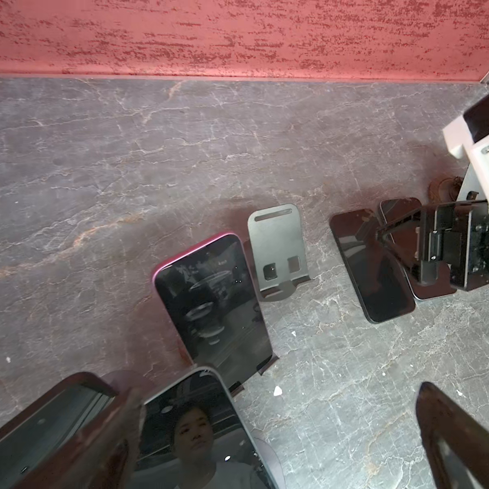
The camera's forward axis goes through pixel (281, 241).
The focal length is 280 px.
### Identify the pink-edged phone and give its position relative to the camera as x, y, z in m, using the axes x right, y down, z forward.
(-0.053, 0.047, 0.222)

